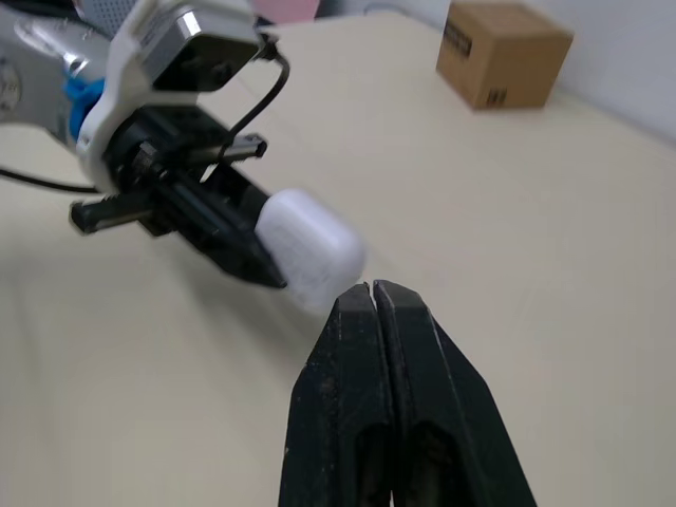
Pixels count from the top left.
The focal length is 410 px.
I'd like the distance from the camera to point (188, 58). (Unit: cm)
Close to 18.4 centimeters.
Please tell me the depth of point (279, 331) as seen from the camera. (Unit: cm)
27.2 centimeters from the camera.
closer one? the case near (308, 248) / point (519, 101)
The case near (308, 248), it seems.
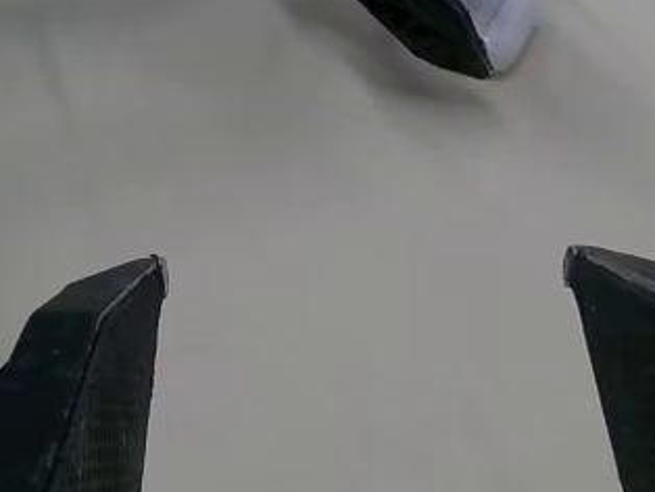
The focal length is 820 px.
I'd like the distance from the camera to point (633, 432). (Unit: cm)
Close to 8.7 centimeters.
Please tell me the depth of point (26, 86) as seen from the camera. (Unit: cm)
34.1 centimeters from the camera.
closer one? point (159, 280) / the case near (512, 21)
Point (159, 280), it seems.
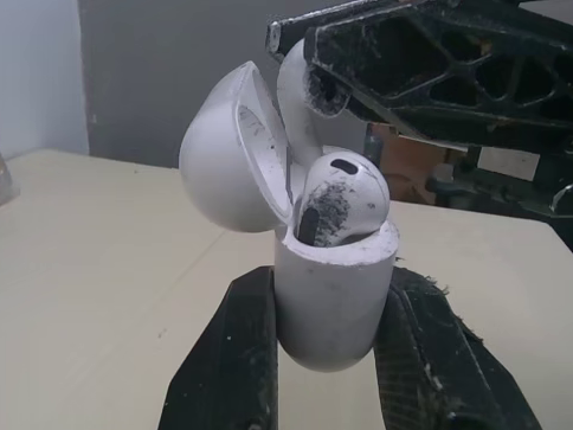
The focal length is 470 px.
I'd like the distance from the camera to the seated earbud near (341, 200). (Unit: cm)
Close to 7.0 centimeters.
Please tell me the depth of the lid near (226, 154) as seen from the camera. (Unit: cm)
7.0 centimeters from the camera.
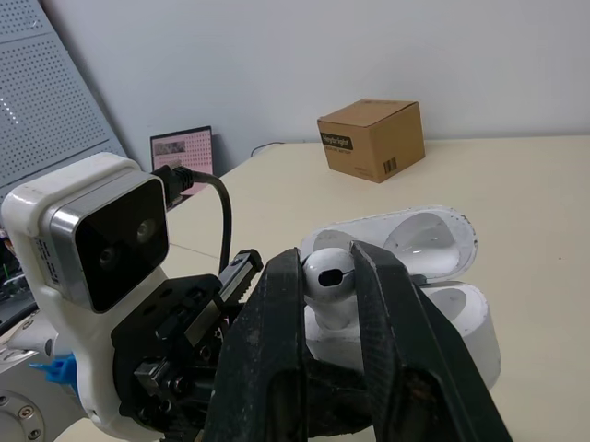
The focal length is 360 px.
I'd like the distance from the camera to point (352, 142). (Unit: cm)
Close to 56.1 centimeters.
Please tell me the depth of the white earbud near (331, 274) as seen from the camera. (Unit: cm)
9.4 centimeters from the camera.
